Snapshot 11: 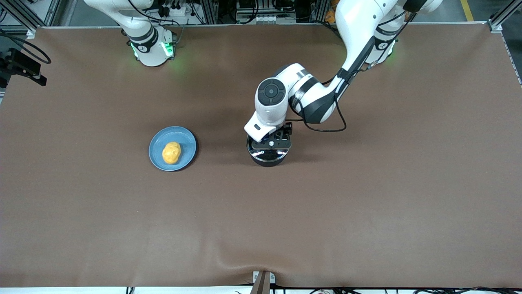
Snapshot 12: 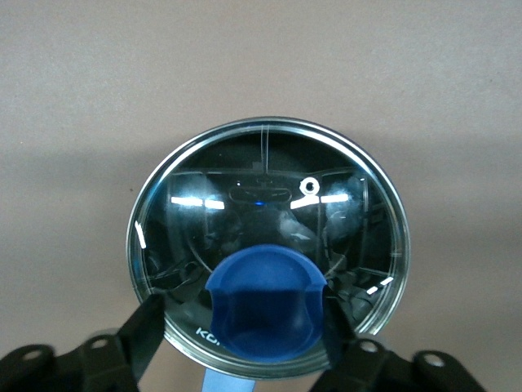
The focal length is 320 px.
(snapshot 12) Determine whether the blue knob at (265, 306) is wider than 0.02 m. Yes
